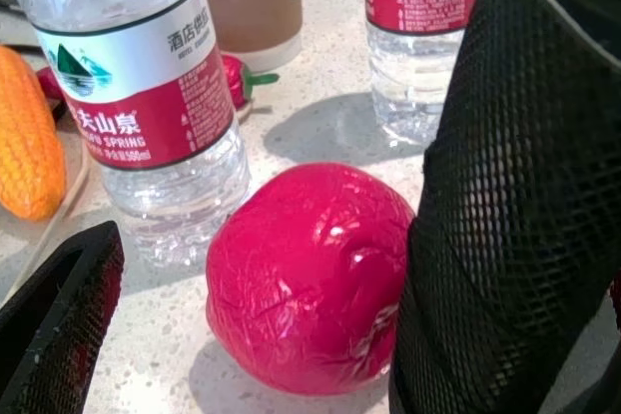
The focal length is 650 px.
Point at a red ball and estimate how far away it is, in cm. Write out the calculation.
Location: (306, 258)
Edges: (286, 391), (322, 163)
Size in the image = sqrt((322 - 286)^2 + (391 - 163)^2) = 231 px
Actual size ≈ 7.8 cm
Depth = focal length * actual size / size in the image = 650 * 7.8 / 231 = 21.9 cm
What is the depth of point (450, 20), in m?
0.287
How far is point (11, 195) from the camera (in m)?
0.320
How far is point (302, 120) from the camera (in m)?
0.371
